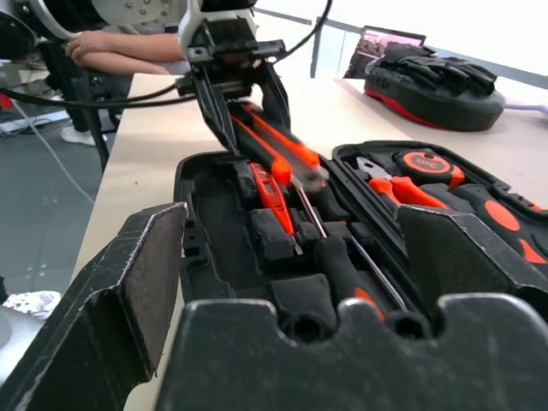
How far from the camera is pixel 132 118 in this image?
44.6 centimetres

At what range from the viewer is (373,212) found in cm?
26.2

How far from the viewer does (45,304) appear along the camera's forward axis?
1.01 meters

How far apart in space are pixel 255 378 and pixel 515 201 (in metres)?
0.32

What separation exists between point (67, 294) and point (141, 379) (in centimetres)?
2.4

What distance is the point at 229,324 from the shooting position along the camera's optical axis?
0.156ft

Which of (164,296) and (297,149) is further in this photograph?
(297,149)

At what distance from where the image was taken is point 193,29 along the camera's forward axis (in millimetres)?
241

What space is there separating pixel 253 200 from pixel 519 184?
316 millimetres

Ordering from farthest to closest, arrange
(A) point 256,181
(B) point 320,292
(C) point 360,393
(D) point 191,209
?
1. (A) point 256,181
2. (D) point 191,209
3. (B) point 320,292
4. (C) point 360,393

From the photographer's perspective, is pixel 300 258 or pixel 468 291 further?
pixel 300 258

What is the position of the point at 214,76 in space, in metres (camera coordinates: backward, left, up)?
(-0.250, 0.043, 0.093)

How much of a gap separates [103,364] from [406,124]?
549 millimetres

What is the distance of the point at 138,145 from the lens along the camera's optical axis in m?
0.39

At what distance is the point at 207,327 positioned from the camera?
47 millimetres

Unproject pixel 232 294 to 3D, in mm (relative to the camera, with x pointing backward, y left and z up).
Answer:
(-172, 21, -47)

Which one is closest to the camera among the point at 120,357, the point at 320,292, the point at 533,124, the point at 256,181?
the point at 120,357

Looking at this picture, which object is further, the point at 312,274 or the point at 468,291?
the point at 312,274

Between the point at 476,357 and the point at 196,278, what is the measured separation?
0.546 feet

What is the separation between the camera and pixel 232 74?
0.840 ft

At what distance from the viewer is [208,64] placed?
0.23m

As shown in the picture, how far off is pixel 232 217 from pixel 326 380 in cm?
23.4

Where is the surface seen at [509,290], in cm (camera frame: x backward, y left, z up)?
(-5.8, -4.1, -1.5)
